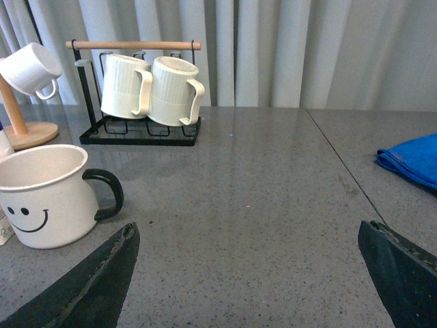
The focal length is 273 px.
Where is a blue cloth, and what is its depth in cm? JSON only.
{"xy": [414, 160], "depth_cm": 43.2}
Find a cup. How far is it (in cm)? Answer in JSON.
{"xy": [45, 194], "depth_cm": 26.2}
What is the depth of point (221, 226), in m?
0.332
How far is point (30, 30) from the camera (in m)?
0.665
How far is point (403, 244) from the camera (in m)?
0.081
